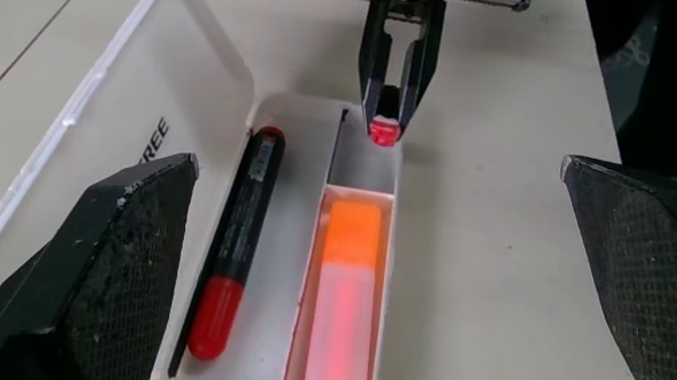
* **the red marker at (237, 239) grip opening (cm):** 1.9
